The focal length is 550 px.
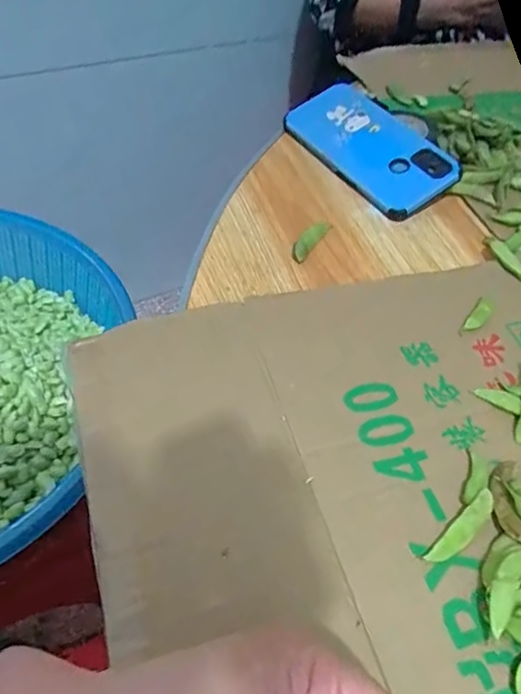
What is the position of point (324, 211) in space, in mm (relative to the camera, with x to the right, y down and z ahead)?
(54, -114, 460)

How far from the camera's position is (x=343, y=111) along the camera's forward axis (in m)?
0.504

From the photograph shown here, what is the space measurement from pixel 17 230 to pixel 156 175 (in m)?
0.521

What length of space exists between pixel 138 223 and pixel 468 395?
0.908 metres

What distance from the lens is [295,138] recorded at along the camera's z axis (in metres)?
0.506

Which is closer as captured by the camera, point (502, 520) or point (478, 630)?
point (478, 630)

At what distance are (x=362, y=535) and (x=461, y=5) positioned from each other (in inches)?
27.75

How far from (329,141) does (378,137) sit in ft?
0.145

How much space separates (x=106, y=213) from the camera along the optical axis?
104.6 cm

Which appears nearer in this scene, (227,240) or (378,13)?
(227,240)

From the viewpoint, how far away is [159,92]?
35.54 inches

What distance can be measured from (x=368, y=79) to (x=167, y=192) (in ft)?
2.026

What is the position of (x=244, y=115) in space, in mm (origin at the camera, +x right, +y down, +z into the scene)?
(-33, -475, 1124)

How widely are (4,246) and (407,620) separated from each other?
1.759ft

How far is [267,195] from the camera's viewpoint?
0.457m

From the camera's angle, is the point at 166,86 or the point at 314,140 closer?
the point at 314,140

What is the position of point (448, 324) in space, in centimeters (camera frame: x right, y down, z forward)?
(13.2, -1.6, 38.4)

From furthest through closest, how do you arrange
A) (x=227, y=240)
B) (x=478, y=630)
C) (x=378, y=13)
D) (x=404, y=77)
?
(x=378, y=13) → (x=404, y=77) → (x=227, y=240) → (x=478, y=630)

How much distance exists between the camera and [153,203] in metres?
1.111

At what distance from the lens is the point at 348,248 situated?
42.8 centimetres

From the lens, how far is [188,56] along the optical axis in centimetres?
88.2

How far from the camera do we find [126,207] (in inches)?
42.08

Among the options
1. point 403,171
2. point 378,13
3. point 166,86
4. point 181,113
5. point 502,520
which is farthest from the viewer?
point 181,113
